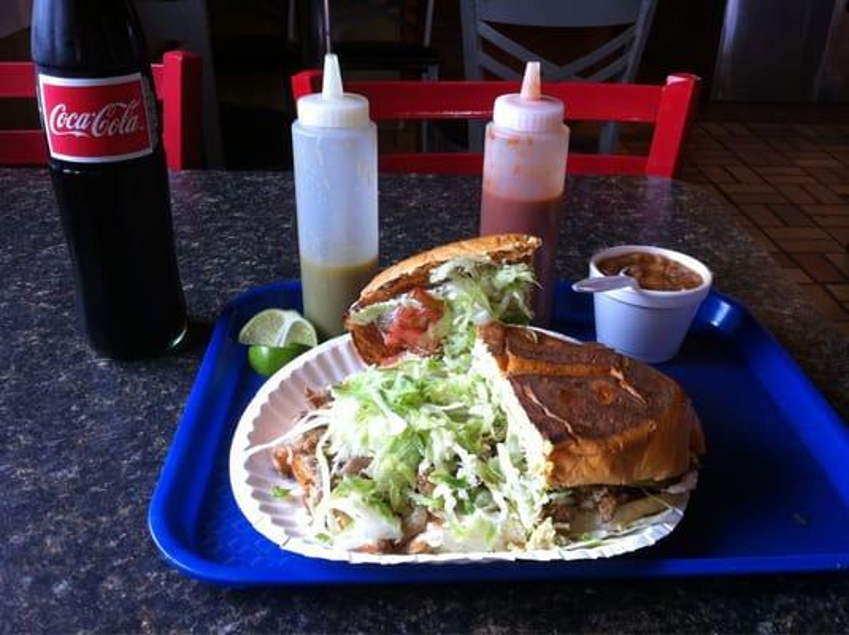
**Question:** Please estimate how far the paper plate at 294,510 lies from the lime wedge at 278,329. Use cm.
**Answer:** 16.8

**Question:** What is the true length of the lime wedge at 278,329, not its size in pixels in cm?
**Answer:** 4.8

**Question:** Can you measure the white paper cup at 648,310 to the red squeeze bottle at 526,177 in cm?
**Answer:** 11.4

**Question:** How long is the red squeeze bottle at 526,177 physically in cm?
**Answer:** 16.5

